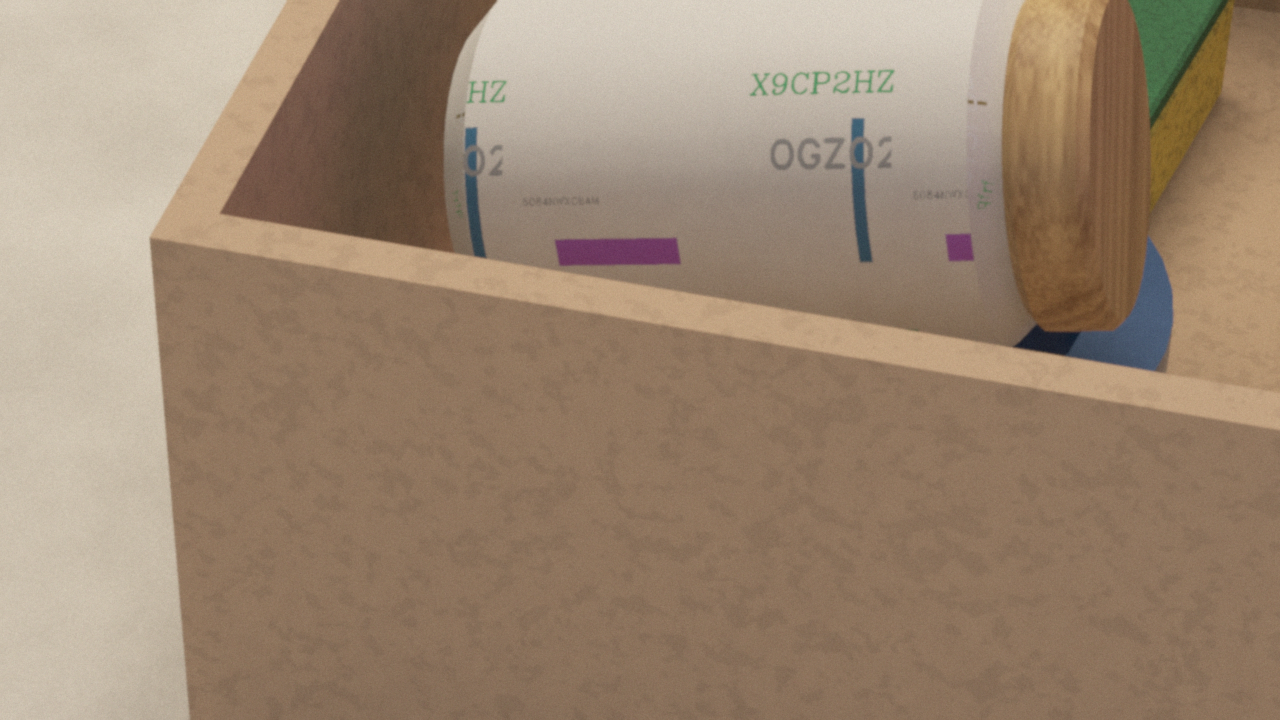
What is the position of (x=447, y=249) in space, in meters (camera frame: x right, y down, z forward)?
(-0.040, -0.023, 0.775)

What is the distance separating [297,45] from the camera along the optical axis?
653 mm

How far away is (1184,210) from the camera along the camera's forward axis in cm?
81.4

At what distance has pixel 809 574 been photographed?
62.0 cm

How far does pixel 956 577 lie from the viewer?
2.010 feet

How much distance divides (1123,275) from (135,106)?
0.899 feet

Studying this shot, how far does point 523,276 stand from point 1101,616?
10.9 cm

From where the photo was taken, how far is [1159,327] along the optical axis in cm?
70.6

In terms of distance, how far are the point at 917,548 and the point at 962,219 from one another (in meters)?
0.060

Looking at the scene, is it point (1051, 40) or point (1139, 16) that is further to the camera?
point (1139, 16)

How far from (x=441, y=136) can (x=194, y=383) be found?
139mm

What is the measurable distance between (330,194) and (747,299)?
81mm

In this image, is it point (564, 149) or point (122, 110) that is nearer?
point (564, 149)

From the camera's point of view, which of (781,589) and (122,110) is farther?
(122,110)

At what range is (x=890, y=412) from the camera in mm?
594

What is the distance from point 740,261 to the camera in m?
0.649

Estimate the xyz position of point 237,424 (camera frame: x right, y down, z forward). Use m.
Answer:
(-0.068, 0.011, 0.631)

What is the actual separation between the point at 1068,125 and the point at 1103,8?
2.6 centimetres

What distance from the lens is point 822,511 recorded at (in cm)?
61.1

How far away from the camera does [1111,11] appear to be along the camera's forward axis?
2.127ft

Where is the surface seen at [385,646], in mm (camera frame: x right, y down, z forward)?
(-44, 50, 655)
